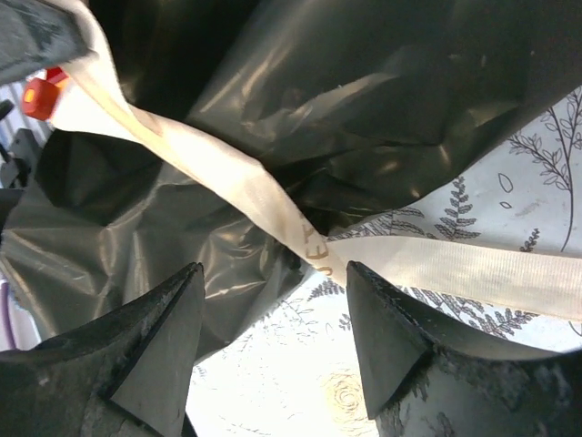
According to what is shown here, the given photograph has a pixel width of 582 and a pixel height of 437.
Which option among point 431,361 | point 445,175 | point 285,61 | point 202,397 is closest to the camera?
point 431,361

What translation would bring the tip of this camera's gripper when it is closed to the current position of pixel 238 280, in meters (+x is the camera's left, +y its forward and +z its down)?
(0.017, 0.028, 0.008)

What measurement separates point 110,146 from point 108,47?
2.58 inches

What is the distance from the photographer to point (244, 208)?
13.6 centimetres

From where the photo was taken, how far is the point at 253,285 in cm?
17.7

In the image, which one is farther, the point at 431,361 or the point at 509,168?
the point at 509,168

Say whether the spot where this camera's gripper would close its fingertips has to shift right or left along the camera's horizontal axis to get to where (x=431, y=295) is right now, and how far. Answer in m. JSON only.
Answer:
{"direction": "right", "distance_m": 0.070}

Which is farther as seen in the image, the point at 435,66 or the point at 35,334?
the point at 35,334

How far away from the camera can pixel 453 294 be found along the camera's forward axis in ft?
0.58

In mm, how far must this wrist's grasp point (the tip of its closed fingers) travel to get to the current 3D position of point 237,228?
31

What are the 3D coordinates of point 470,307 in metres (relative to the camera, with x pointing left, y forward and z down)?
(-0.078, 0.172, 0.038)

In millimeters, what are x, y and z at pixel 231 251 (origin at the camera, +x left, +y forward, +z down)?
(27, 174, 15)

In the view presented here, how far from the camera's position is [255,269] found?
17.5cm

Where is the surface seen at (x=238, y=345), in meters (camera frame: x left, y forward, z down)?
(0.032, 0.240, 0.078)

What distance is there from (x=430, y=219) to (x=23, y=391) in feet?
0.55

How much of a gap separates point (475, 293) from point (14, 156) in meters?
0.42

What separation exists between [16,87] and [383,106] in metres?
0.42

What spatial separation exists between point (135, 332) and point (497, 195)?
151 millimetres

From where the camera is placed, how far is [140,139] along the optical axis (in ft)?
0.43

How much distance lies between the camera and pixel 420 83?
0.12 m

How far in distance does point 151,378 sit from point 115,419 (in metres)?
0.02

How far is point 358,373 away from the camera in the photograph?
19.8cm

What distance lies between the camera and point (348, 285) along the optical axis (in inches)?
5.67

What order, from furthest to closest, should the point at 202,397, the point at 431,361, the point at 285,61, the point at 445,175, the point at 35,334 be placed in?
the point at 35,334
the point at 202,397
the point at 445,175
the point at 285,61
the point at 431,361

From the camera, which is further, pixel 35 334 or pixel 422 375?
pixel 35 334

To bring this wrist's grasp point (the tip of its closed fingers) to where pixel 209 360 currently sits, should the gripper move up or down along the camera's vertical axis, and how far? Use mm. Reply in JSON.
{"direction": "down", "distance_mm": 72}

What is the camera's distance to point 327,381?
207 millimetres
